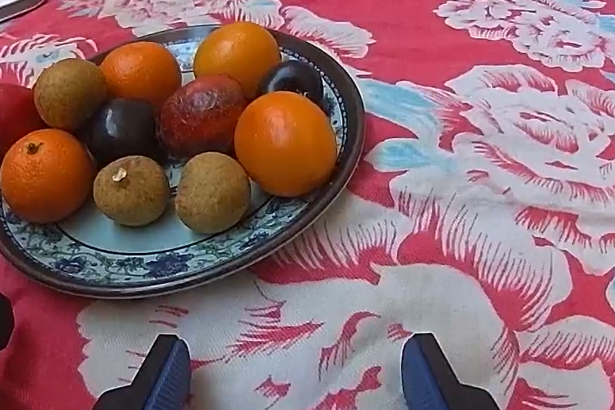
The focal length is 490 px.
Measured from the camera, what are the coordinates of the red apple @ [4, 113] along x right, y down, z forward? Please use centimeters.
-10.7, -3.9, 15.2
